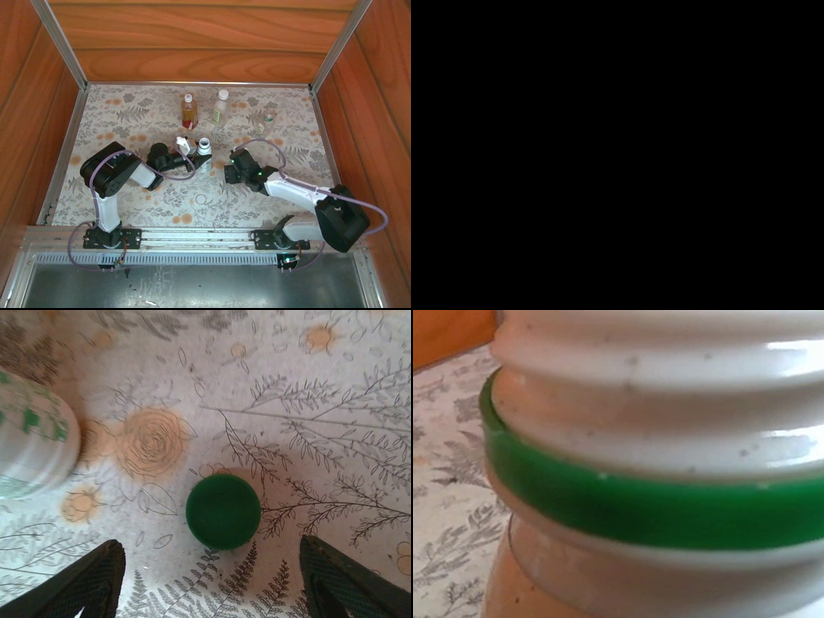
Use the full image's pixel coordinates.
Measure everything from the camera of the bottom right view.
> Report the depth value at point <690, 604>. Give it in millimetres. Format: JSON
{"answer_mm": 54}
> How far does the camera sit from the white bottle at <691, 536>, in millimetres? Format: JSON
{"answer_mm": 51}
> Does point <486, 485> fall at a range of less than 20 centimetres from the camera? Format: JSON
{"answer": false}
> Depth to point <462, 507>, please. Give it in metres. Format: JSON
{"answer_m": 0.377}
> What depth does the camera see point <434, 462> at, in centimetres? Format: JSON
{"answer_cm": 43.3}
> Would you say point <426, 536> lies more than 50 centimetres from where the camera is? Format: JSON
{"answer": false}
